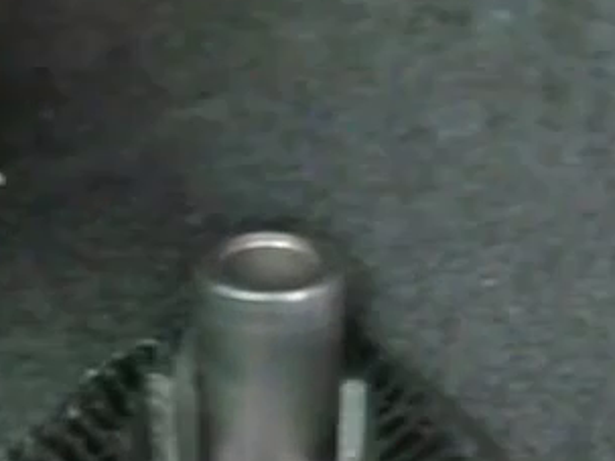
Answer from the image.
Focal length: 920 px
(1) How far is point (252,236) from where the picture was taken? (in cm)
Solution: Depth: 12 cm.
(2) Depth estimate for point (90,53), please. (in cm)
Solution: That's 11 cm.
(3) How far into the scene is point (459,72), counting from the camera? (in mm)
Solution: About 104 mm.
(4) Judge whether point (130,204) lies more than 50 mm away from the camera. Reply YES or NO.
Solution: YES
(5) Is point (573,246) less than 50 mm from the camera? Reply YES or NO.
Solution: NO
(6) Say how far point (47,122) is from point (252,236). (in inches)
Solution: That's roughly 1 in.
